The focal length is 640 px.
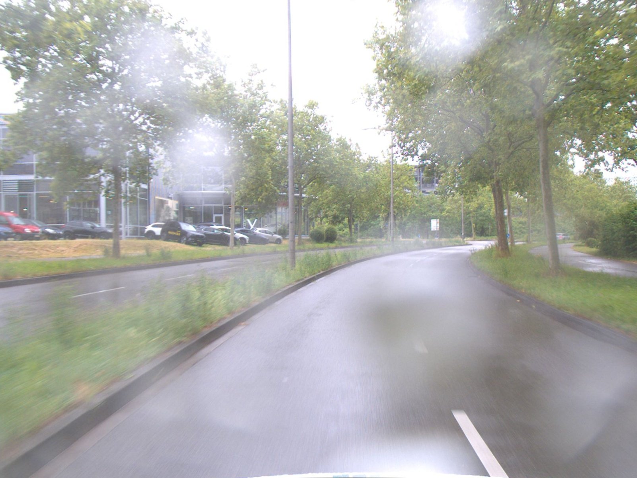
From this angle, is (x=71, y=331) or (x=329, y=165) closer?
(x=71, y=331)

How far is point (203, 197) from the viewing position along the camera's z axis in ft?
244

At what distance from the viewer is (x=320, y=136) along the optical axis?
60306 mm

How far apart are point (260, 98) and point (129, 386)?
132 ft

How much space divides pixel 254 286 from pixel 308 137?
49097 millimetres

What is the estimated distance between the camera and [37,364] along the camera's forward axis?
6260 mm

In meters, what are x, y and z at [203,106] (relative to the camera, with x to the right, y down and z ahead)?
(-5.03, -5.55, 28.43)

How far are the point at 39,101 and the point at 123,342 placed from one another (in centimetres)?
2332

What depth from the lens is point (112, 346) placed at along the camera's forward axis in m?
7.09

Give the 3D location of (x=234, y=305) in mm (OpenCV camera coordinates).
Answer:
(-1459, 1112, 11320)

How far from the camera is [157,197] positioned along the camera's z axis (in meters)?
65.0

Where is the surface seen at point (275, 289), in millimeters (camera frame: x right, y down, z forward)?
(-1021, 1155, 15407)

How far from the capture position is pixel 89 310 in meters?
7.28

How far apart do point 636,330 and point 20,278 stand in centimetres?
1686

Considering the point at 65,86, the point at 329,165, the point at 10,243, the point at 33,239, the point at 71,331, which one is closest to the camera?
the point at 71,331

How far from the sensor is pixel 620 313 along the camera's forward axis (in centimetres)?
1054

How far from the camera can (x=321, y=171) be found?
2167 inches

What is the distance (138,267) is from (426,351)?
20562 millimetres

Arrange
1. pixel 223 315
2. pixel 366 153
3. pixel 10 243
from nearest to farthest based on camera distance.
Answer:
pixel 223 315, pixel 10 243, pixel 366 153

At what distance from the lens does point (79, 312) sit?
7.28 meters

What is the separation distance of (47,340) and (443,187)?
200 ft

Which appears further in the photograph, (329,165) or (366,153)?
(366,153)

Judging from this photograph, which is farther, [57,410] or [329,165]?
[329,165]
